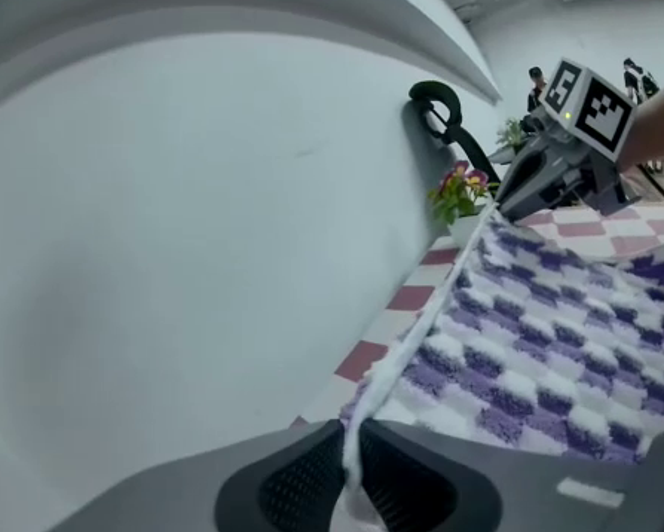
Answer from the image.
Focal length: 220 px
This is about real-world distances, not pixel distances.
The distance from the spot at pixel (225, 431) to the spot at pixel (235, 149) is 14.7 inches.
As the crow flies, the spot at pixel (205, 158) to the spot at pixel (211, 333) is 8.8 inches.
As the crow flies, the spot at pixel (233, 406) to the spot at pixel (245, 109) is 16.6 inches.
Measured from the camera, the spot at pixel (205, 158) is 10.6 inches away.
